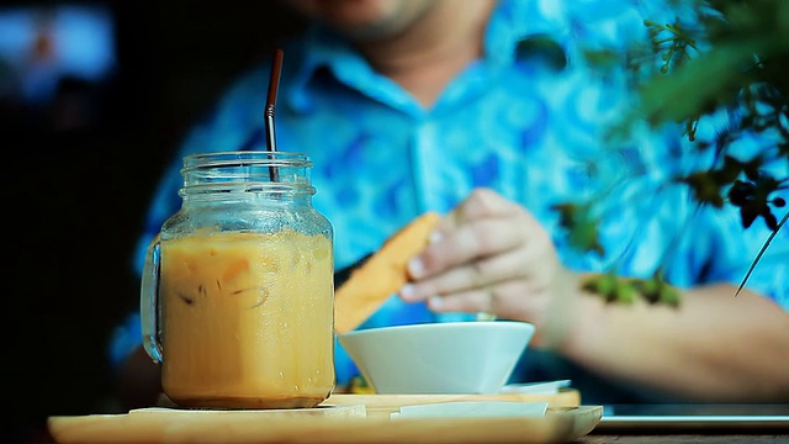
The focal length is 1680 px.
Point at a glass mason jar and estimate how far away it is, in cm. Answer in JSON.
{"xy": [242, 285], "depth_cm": 81.6}
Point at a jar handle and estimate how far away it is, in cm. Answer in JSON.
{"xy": [151, 300], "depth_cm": 86.6}
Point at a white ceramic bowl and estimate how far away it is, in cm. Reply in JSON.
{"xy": [439, 355], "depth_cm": 95.1}
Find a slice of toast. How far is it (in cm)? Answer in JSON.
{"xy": [381, 274], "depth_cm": 122.9}
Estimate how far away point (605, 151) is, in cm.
136.7
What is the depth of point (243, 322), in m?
0.815
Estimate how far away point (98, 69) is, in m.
1.502
